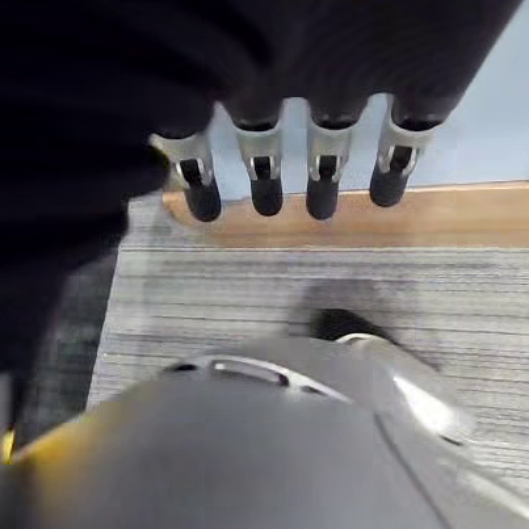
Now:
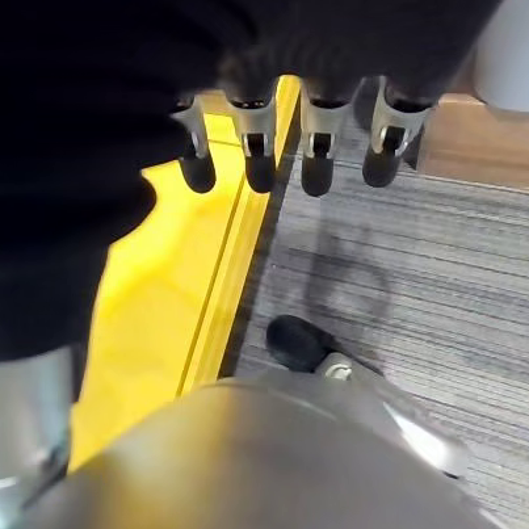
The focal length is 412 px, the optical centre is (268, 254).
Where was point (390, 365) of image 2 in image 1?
hidden
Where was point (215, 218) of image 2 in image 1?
out of view
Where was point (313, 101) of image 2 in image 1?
on the gripper
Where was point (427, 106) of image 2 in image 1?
on the gripper
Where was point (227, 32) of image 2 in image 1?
on the gripper
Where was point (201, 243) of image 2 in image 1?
out of view
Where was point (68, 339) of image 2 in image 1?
on the gripper
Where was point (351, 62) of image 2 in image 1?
on the gripper
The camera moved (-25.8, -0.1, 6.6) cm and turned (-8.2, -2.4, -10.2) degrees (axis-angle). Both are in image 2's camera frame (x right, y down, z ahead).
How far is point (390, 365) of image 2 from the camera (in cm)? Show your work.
In image 1: hidden, so can't triangulate
Estimated depth ≈ 56.6 cm
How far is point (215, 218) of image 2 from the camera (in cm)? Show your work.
In image 1: out of view, so can't triangulate
Estimated depth ≈ 39.6 cm
